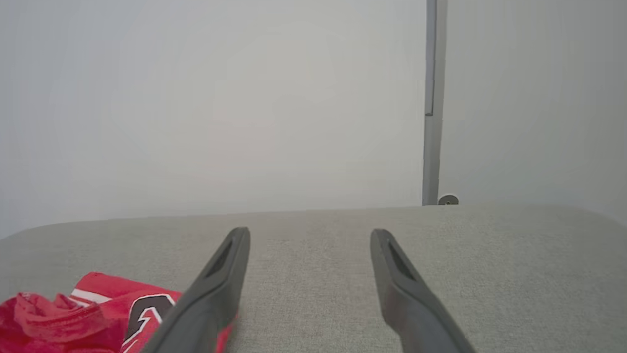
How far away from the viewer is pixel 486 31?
1.831 ft

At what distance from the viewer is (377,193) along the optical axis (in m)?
0.686

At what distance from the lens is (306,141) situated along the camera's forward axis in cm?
65.9

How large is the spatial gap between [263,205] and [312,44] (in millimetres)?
364

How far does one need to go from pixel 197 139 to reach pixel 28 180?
467mm

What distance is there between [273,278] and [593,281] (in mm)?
310

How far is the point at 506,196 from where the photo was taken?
0.698 metres

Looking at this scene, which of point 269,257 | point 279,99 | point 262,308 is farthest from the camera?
point 279,99

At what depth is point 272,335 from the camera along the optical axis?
0.259m

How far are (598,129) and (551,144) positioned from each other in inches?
3.33

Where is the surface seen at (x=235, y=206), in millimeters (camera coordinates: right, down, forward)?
(-188, 73, 729)

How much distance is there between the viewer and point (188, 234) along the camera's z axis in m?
0.445

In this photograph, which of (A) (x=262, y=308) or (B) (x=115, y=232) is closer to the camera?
(A) (x=262, y=308)

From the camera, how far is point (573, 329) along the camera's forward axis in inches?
9.37

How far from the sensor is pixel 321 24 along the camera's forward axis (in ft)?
1.851

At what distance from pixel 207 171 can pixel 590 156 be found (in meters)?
0.831

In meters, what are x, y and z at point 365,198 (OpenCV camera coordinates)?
(0.116, 0.050, 0.694)

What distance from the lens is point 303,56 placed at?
1.940 ft

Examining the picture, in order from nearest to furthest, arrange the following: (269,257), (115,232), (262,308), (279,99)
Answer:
(262,308), (269,257), (115,232), (279,99)

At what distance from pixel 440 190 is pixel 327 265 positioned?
47.8cm

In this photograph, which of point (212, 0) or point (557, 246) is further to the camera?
point (212, 0)

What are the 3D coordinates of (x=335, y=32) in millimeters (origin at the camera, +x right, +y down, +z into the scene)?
(39, -263, 567)
